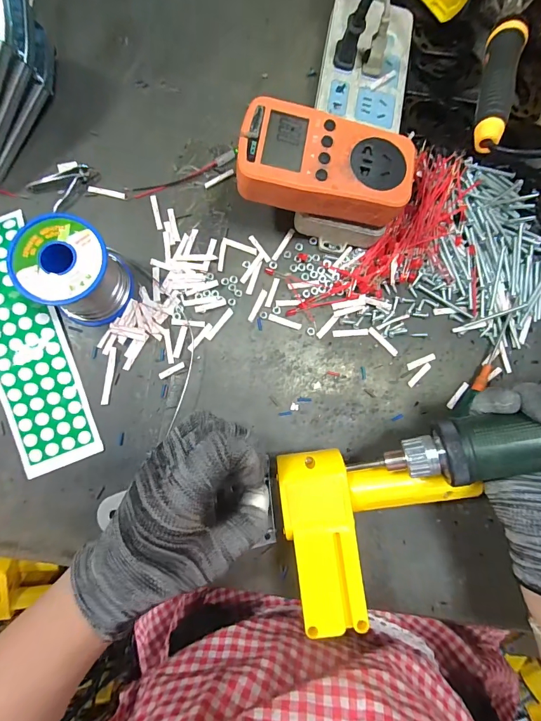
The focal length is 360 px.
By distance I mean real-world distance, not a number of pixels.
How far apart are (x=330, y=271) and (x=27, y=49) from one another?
303mm

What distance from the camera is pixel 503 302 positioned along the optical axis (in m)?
0.32

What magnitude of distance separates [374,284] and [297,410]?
0.425ft

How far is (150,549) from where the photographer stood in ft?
0.65

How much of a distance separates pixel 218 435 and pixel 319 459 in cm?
8.6

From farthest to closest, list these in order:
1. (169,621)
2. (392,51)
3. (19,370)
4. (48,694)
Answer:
(169,621) → (392,51) → (19,370) → (48,694)

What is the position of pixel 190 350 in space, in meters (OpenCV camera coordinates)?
(-0.068, -0.008, 0.304)

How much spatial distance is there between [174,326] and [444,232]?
254mm

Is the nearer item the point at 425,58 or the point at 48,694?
the point at 48,694

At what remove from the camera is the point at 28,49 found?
0.29 metres

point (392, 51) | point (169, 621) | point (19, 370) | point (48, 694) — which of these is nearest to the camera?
point (48, 694)

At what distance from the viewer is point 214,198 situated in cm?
32.6

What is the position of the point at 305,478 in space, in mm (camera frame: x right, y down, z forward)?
(25, 82, 250)

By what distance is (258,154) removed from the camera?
25.3 centimetres

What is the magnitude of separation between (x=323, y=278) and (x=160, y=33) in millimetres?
291

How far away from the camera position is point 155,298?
0.31m

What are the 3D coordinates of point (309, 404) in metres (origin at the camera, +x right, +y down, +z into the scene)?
(0.033, 0.038, 0.305)

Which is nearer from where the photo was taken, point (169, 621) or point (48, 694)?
point (48, 694)

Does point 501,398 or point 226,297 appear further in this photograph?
point 226,297

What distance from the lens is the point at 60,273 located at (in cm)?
24.8

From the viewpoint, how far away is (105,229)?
0.32 metres

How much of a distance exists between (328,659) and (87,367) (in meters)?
0.29

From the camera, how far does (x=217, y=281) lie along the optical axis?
12.38 inches
